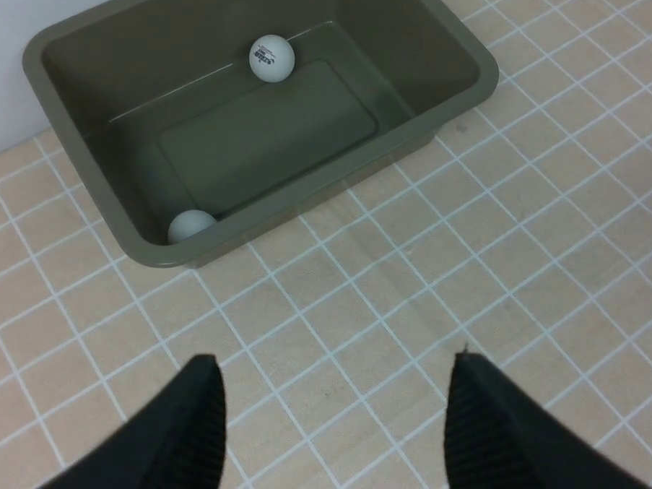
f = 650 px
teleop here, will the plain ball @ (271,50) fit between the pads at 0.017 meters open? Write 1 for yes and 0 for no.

0

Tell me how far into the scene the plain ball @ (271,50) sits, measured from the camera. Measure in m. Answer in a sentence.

The plain ball @ (271,50) sits about 0.564 meters away.

